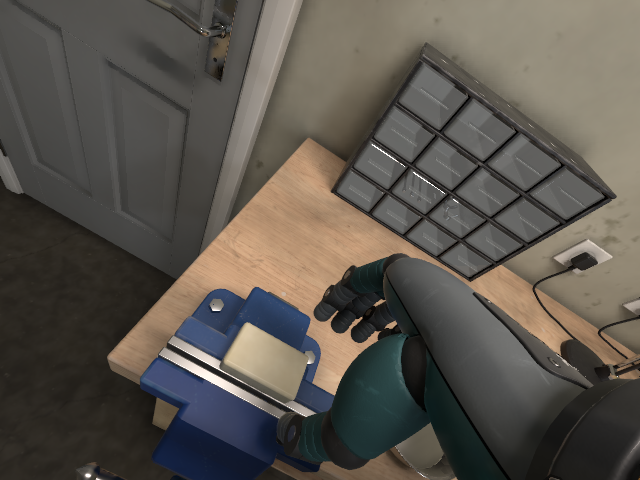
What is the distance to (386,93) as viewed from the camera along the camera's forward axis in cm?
60.8

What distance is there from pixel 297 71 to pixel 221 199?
0.394 m

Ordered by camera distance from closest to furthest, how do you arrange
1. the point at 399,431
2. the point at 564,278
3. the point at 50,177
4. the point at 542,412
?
the point at 542,412
the point at 399,431
the point at 564,278
the point at 50,177

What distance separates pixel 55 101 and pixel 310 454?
3.639 feet

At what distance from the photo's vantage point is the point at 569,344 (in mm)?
669

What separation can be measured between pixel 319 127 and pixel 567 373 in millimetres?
711

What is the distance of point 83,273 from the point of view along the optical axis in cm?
108.9

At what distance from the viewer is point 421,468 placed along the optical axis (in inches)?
13.57

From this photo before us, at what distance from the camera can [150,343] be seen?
0.999 feet

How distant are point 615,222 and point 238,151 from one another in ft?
2.931

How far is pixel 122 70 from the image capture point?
26.16 inches

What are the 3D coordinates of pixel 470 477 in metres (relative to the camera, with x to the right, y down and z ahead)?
(0.034, 0.054, 0.063)

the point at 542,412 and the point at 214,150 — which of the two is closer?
the point at 542,412

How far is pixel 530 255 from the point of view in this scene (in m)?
0.748

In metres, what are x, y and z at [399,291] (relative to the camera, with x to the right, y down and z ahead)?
(0.032, 0.021, 0.113)

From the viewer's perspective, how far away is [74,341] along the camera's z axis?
95.8 centimetres

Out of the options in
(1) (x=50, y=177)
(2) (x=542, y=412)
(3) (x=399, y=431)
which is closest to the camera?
(2) (x=542, y=412)

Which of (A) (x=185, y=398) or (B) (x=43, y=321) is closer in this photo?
(A) (x=185, y=398)

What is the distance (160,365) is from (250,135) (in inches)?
21.91

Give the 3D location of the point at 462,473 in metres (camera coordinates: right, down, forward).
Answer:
(0.034, 0.055, 0.065)

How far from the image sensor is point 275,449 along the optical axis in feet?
0.640

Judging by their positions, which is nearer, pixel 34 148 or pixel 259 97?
pixel 259 97

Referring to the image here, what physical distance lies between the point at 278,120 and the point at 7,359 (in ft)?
3.651
